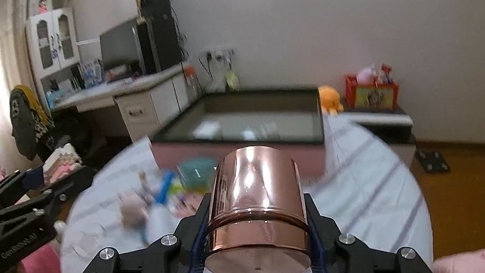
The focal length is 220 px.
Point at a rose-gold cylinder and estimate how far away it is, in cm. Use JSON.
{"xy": [257, 231], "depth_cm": 7.7}
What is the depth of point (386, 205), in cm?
22.3
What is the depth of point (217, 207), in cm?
9.1
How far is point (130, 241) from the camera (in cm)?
21.8
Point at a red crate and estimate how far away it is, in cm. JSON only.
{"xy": [361, 96], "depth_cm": 116.2}
